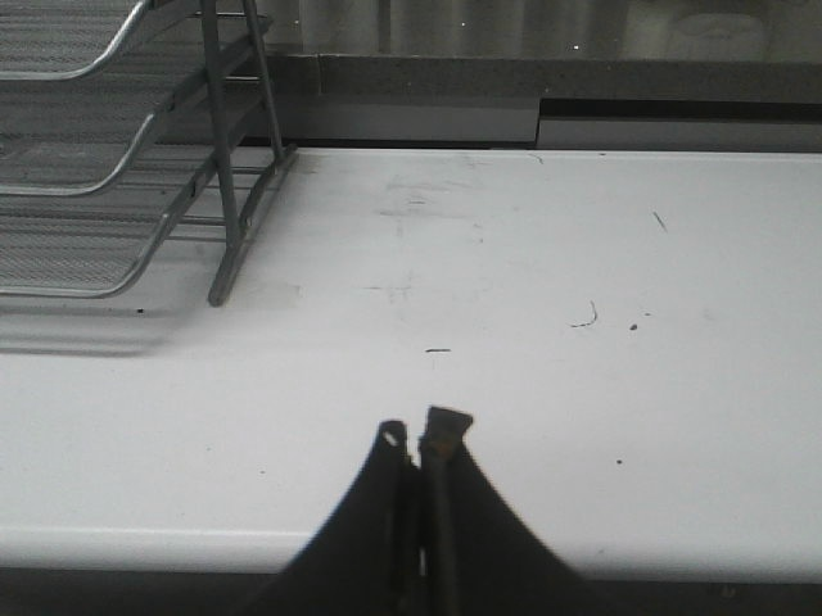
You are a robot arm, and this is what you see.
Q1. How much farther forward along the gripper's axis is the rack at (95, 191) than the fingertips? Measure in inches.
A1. I'd say 9.4 in.

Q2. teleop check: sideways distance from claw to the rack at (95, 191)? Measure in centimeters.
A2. Around 17.1 cm left.

